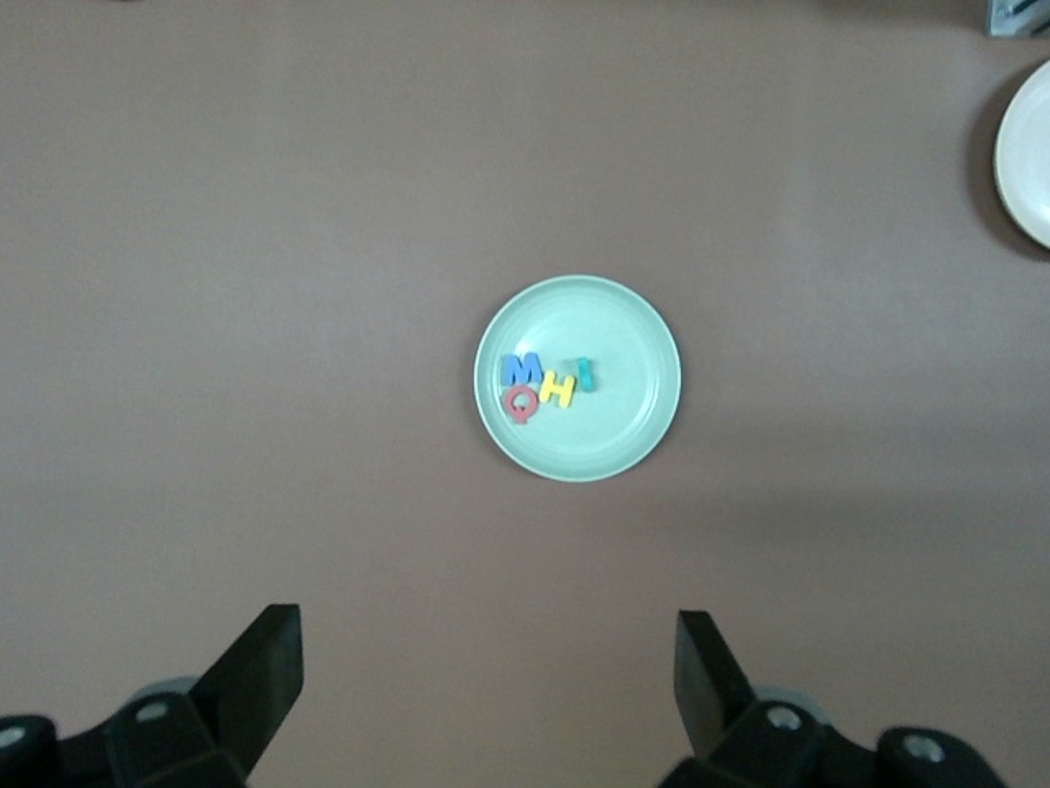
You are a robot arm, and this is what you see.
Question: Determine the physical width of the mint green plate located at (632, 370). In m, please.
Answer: Roughly 0.203 m.

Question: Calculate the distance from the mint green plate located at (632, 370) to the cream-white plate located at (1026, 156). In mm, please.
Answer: It's about 432 mm.

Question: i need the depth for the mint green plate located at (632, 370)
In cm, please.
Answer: About 63.5 cm.

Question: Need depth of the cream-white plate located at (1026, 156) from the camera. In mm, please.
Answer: Estimated at 612 mm.

